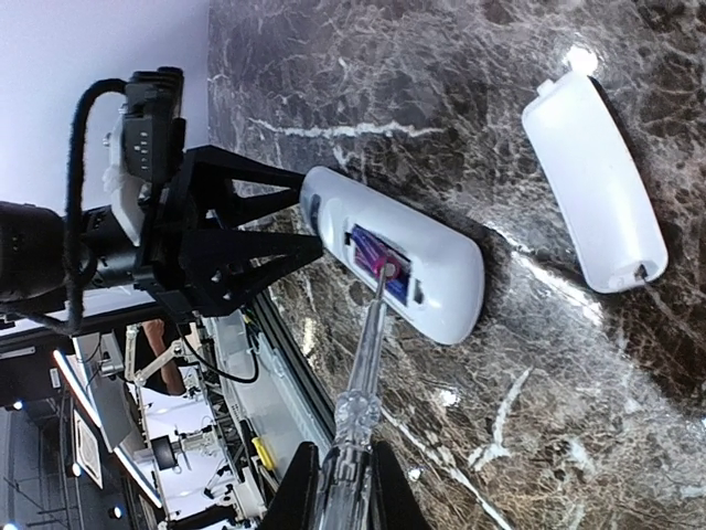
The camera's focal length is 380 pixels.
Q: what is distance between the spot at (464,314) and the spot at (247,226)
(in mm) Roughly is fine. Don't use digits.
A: three hundred four millimetres
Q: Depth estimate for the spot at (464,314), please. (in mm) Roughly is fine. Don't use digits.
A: one hundred thirty-two millimetres
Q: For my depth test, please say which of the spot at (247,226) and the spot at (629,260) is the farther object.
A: the spot at (247,226)
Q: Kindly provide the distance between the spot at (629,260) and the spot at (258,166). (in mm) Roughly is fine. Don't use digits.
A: two hundred five millimetres
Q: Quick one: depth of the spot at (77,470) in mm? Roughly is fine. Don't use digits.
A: three thousand four hundred thirty-four millimetres
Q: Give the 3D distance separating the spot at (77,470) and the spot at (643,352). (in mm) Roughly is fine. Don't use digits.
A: five thousand three hundred ninety-one millimetres
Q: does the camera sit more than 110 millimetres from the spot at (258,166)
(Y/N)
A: Y
